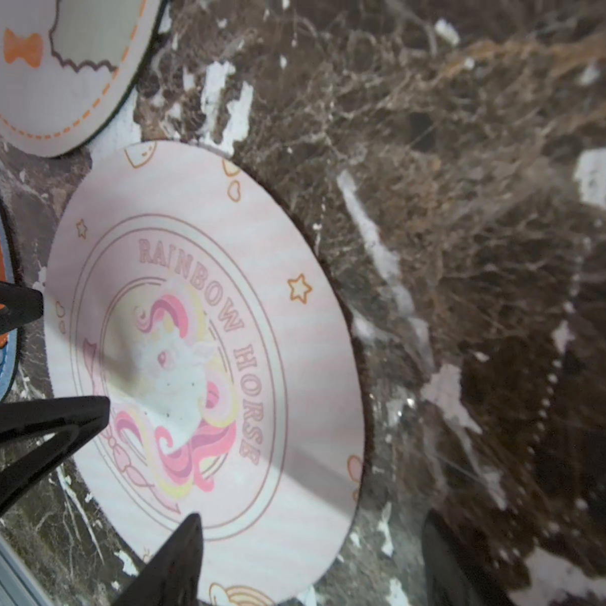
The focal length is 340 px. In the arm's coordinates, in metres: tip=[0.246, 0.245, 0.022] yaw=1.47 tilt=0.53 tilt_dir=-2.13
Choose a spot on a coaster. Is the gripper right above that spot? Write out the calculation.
Coaster: at (290, 367)
Going straight down, the gripper lands at: (347, 464)
Offset right in the image ~ -0.023 m
Offset up in the image ~ 0.025 m
Image right, in the arm's axes = (cos(yaw), sin(yaw)) = (cos(1.47), sin(1.47)) = (0.101, 0.995)
Image up, in the arm's axes = (-sin(yaw), cos(yaw)) = (-0.995, 0.101)
Move = offset right * image right + offset up * image up = -0.023 * (0.101, 0.995) + 0.025 * (-0.995, 0.101) = (-0.027, -0.020) m
Target = tip + move = (0.246, 0.245) + (-0.027, -0.020) = (0.219, 0.225) m
Length of the move = sqrt((-0.027)**2 + (-0.020)**2) = 0.034 m
Lined up (within 0.02 m)? 0.034 >= 0.02, so no
